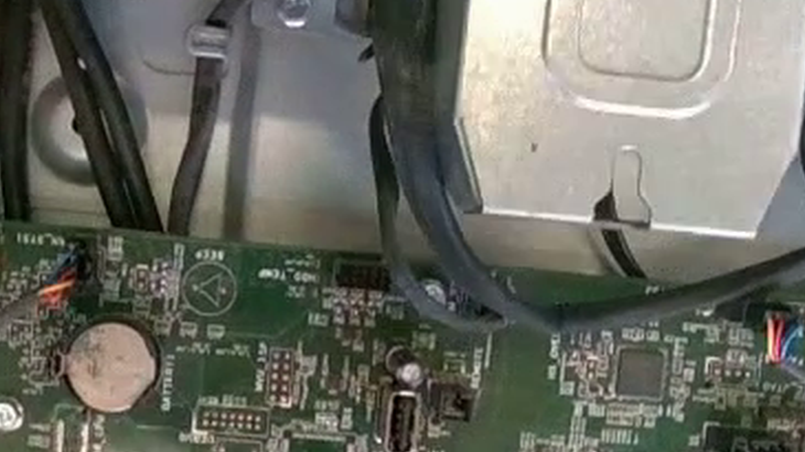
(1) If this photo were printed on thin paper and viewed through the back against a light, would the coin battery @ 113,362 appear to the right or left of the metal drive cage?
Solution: right
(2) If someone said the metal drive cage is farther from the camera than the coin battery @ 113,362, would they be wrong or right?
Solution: wrong
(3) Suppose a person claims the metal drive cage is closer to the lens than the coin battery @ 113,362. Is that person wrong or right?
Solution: right
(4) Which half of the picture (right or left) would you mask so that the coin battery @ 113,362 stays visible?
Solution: right
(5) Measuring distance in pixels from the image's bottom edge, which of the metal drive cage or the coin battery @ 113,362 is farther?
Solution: the metal drive cage
